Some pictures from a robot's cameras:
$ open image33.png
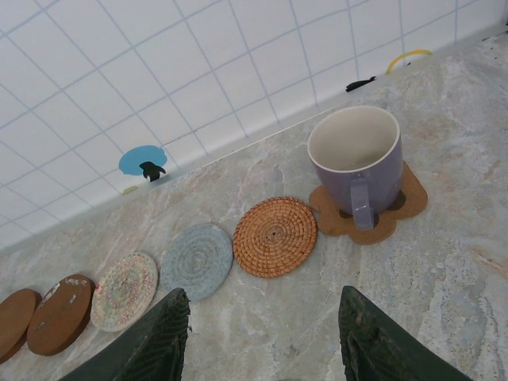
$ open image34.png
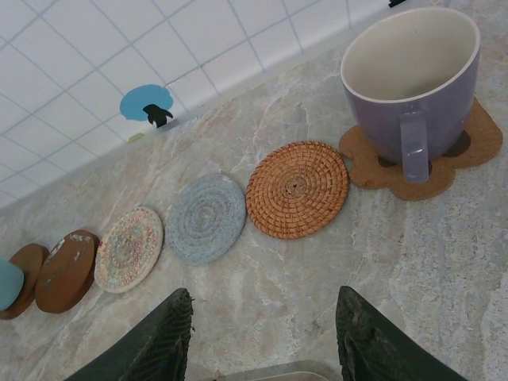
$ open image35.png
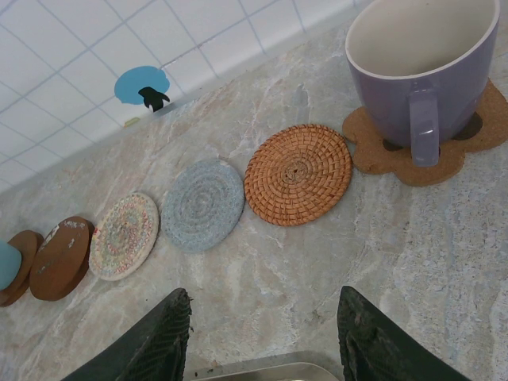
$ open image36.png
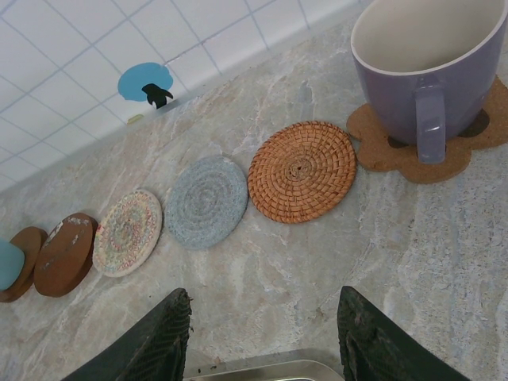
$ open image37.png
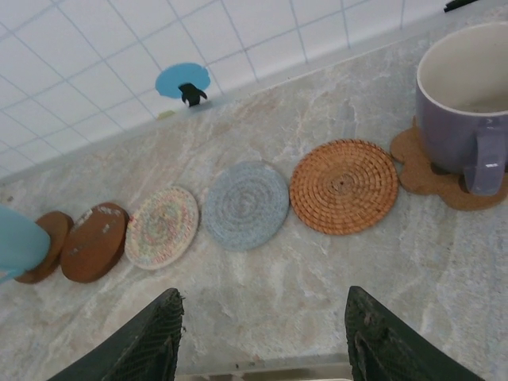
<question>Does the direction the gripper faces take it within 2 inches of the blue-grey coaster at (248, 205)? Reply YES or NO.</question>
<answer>NO</answer>
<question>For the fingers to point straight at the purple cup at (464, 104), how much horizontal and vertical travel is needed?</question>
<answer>right 7.4 inches / up 0.8 inches</answer>
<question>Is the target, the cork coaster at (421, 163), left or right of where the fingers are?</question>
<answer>right</answer>
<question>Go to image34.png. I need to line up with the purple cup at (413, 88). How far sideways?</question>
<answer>right 5.4 inches</answer>
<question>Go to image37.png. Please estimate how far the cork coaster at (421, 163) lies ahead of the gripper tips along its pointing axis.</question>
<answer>around 7.9 inches</answer>
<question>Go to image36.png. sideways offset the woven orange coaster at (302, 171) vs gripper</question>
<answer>right 1.5 inches</answer>
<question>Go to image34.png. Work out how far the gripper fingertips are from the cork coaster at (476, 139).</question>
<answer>around 9.5 inches</answer>
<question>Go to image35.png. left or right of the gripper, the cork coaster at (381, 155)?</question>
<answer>right</answer>
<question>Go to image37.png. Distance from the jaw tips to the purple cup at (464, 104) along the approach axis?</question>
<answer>around 8.9 inches</answer>
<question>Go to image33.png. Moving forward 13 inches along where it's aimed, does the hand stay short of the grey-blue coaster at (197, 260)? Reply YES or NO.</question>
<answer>NO</answer>
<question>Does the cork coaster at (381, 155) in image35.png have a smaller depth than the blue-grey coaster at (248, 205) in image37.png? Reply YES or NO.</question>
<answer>YES</answer>
